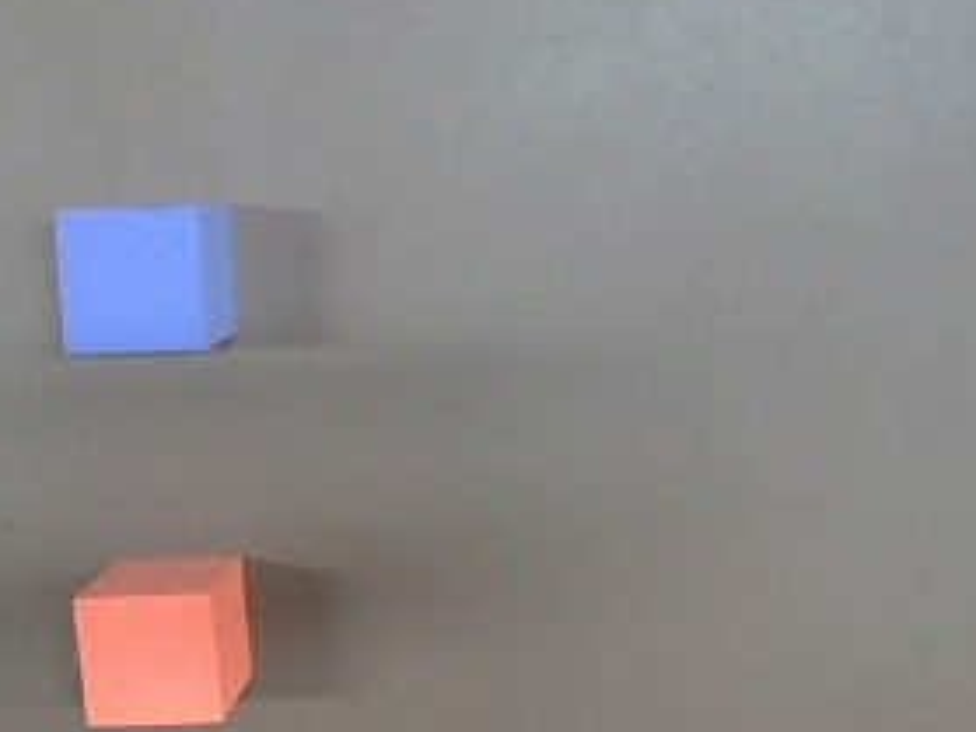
[request] Jaw opening for the orange block? In millimeters, please. Number only.
[reply] 81
